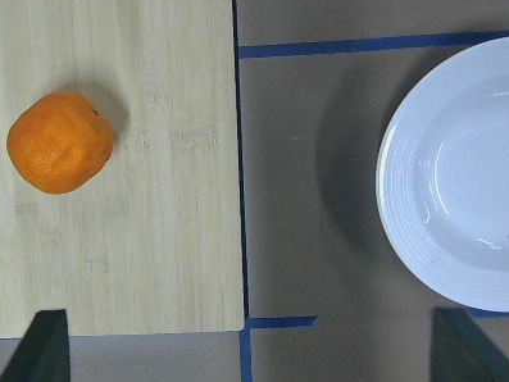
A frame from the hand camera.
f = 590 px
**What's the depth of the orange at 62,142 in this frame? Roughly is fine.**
That's 42 cm.

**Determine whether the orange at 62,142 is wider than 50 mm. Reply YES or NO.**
YES.

